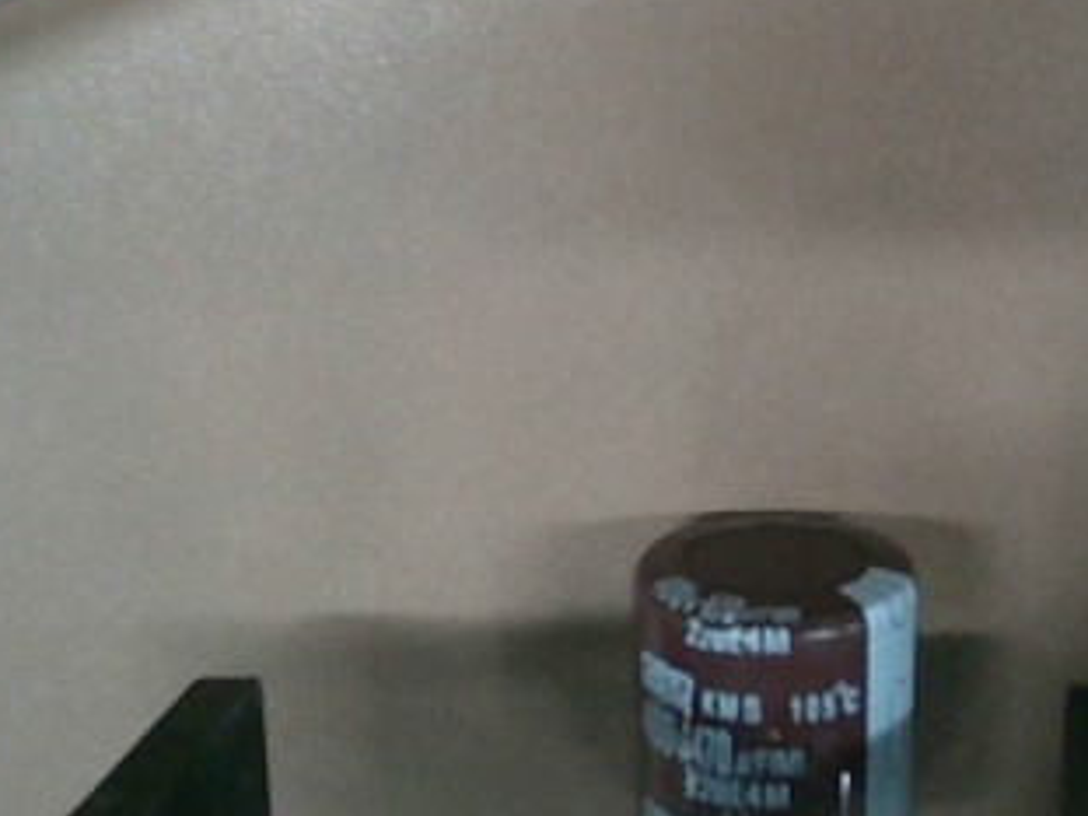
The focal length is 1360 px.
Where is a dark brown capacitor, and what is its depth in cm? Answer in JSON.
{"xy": [774, 796], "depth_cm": 13.0}
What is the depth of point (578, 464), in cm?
15.7
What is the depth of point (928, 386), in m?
0.153
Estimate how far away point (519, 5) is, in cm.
14.8
